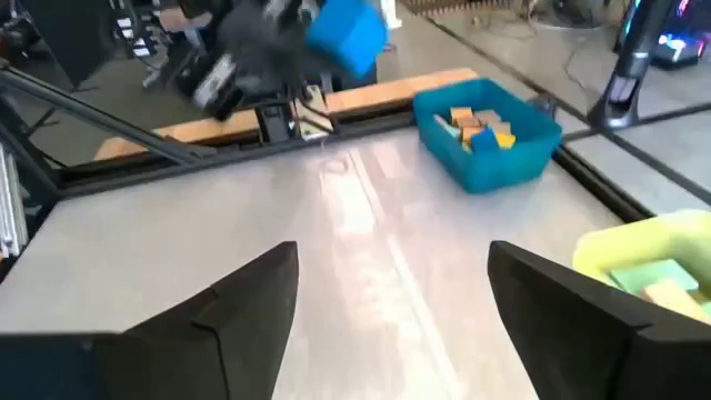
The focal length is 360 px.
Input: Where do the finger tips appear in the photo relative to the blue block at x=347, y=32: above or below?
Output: Below.
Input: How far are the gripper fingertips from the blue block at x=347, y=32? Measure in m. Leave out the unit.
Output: 0.148
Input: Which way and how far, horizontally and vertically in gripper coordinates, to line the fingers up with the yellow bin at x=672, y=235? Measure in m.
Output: right by 0.272 and down by 0.085
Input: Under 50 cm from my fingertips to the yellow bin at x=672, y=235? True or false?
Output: True.
